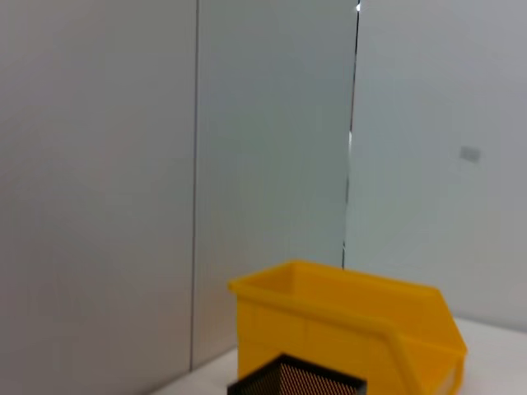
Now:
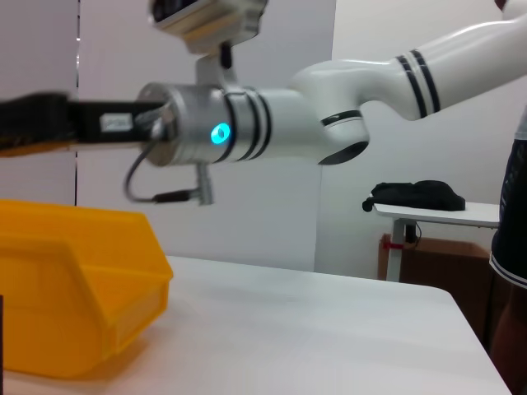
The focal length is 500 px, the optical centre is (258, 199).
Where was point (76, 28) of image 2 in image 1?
[352, 97]
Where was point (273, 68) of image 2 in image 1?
out of view
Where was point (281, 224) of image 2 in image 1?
out of view
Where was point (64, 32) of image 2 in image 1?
[343, 103]
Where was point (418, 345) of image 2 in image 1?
out of view
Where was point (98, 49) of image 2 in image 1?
[370, 115]
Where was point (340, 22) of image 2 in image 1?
out of view
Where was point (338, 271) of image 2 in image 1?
out of view
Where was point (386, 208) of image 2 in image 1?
out of view
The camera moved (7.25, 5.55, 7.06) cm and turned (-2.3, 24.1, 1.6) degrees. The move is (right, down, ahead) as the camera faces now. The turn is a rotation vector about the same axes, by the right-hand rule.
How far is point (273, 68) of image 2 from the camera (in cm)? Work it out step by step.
Match in image 1: out of view, so can't triangulate
Depth by eye: about 77.2 cm
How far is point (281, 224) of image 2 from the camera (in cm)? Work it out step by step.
Match in image 1: out of view, so can't triangulate
Depth by eye: about 79.9 cm
